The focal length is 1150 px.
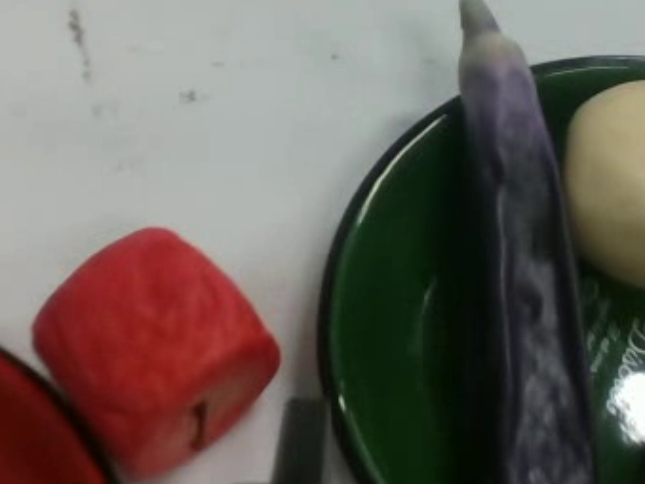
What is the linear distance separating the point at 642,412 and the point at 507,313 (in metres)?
0.069

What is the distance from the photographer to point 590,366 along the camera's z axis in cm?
40.6

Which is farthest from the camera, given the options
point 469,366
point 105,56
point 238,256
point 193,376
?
point 105,56

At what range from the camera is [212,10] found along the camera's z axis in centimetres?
49.2

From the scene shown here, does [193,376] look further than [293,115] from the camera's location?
No

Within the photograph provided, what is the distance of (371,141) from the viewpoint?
1.506ft

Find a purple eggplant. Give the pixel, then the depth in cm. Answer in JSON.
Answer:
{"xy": [524, 319], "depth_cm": 36.9}

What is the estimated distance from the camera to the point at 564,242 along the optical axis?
0.382 meters

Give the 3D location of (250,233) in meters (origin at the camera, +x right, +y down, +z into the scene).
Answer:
(-0.028, -0.003, 0.442)

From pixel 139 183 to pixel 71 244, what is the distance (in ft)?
0.115

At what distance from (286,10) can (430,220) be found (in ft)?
0.413

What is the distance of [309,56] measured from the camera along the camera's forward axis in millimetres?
480

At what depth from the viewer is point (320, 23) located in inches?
19.18

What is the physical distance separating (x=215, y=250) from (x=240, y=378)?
0.078 meters

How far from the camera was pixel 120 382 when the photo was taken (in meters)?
0.352

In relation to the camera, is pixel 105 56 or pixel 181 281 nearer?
pixel 181 281

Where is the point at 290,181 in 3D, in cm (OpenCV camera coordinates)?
(-1.3, -2.4, 45.2)

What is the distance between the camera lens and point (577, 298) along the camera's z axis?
376 mm
